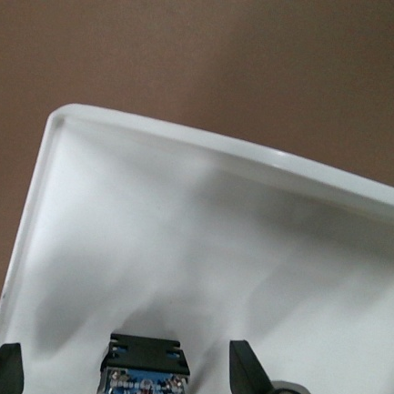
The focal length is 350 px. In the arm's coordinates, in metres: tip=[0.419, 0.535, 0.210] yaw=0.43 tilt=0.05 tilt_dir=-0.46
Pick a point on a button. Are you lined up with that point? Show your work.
Button: at (143, 387)
Where the gripper would land: (126, 347)
Error right in the image: about 0.008 m
Error up in the image: about -0.011 m
Image right, in the arm's axes = (cos(yaw), sin(yaw)) = (cos(0.43), sin(0.43)) = (0.909, 0.417)
Image up, in the arm's axes = (-sin(yaw), cos(yaw)) = (-0.417, 0.909)
Move = error right * image right + error up * image up = 0.008 * (0.909, 0.417) + (-0.011) * (-0.417, 0.909) = (0.012, -0.007) m
Target = tip + move = (0.419, 0.535) + (0.012, -0.007) = (0.431, 0.528) m
Length of the move = sqrt(0.012^2 + (-0.007)^2) = 0.014 m
Lined up (within 0.02 m)? 0.014 < 0.02, so yes
